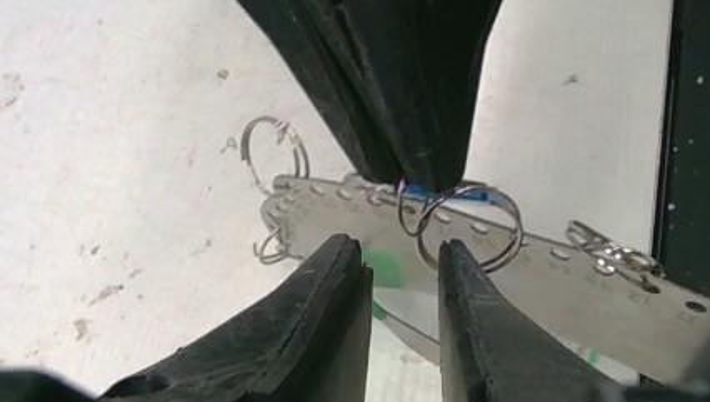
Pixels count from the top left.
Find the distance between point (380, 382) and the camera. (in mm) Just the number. 266
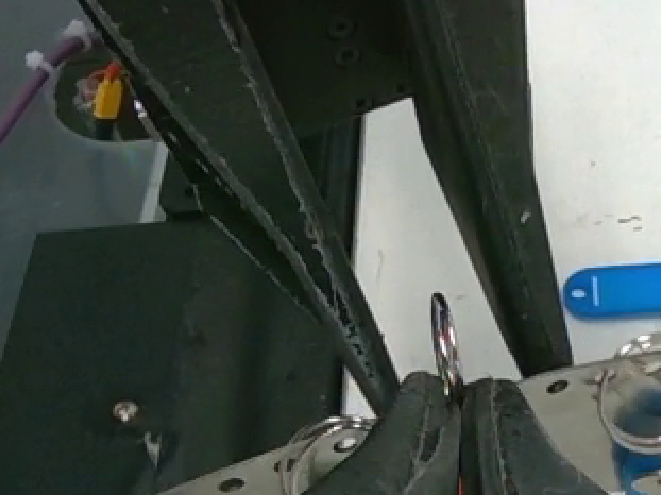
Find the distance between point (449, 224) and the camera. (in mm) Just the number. 368
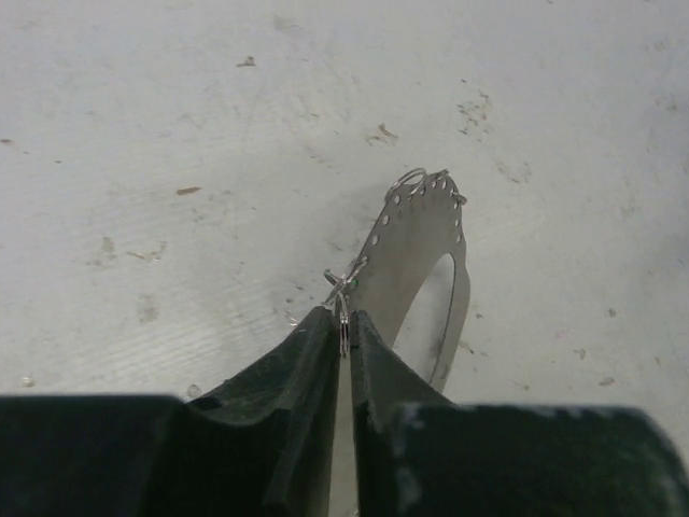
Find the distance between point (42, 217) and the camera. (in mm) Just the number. 248
